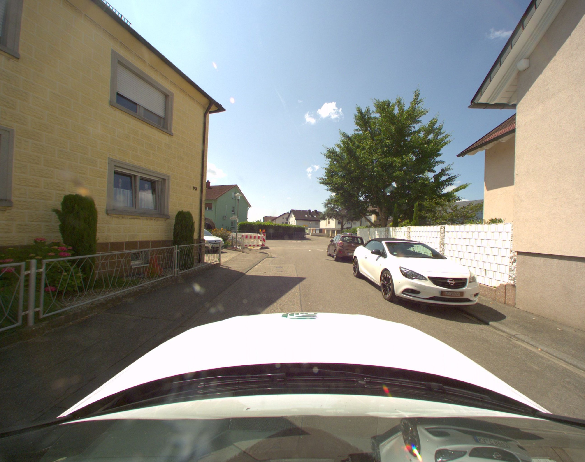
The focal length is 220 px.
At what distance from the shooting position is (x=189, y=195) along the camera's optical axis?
27.9 ft

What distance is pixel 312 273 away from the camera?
7732 millimetres

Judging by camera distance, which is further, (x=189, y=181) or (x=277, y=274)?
(x=189, y=181)

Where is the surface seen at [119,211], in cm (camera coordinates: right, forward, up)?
(-492, 607, 49)

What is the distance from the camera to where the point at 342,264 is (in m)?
10.9

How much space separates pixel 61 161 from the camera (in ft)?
16.2

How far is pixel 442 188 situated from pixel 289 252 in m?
11.4

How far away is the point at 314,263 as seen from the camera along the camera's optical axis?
10.5 metres

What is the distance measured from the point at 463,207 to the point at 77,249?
1429 centimetres

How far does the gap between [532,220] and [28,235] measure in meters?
10.4

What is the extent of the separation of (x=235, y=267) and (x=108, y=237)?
401cm

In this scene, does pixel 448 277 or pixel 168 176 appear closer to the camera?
pixel 448 277

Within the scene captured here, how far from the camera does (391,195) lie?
16.5 metres

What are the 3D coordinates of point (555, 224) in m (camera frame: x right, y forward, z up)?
(4.91, 4.14, 0.10)

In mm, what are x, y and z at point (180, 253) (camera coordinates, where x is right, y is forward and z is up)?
(-3908, 7383, -799)

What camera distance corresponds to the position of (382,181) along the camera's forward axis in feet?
44.2

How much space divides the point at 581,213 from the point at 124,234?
10.2m

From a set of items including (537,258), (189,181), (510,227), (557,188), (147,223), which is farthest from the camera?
(189,181)

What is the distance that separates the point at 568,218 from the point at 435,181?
39.1 feet

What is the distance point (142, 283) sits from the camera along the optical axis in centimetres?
540

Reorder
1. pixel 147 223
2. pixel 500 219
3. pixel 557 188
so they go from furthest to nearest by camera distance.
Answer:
pixel 147 223, pixel 500 219, pixel 557 188

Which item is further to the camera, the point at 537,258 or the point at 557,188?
the point at 537,258

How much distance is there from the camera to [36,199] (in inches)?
181
